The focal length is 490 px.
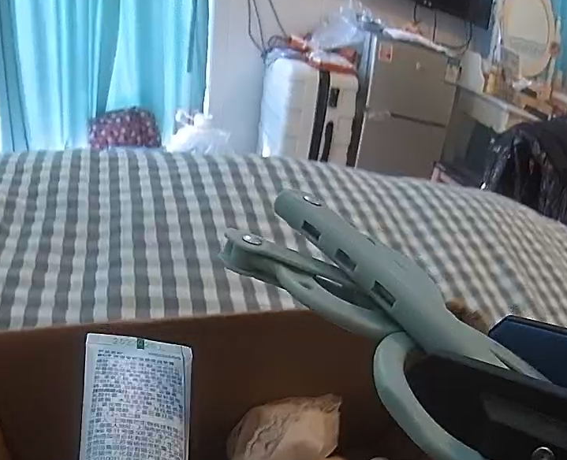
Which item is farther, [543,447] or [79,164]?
[79,164]

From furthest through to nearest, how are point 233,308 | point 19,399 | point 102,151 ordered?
point 102,151
point 233,308
point 19,399

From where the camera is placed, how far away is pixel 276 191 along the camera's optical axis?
0.450 meters

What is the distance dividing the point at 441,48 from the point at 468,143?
1.541ft

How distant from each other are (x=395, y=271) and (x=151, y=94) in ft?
7.157

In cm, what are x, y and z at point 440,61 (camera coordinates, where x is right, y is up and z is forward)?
(66.4, 69.5, 182.2)

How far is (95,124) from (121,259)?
1869 mm

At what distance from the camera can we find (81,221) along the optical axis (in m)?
0.370

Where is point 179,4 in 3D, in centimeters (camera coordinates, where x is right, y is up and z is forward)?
(-36.5, 100.2, 193.9)

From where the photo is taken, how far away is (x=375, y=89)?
1.790 metres

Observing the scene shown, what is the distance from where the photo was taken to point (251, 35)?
6.494 ft

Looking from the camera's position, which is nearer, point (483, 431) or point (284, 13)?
point (483, 431)

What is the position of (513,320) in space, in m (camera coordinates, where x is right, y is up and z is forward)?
(0.073, -0.022, 0.138)

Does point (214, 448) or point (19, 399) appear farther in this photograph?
point (214, 448)

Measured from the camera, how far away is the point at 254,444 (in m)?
0.175

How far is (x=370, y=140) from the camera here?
187.6cm

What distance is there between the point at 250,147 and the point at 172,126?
0.359 metres

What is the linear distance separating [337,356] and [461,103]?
7.263ft

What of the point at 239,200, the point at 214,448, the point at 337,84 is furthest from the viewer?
the point at 337,84

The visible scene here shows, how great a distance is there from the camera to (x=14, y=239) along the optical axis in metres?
0.335

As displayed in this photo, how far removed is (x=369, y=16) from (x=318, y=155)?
67.7 centimetres

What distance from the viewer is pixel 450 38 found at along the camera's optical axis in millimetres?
2146

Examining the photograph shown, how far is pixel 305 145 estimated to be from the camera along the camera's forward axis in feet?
5.926
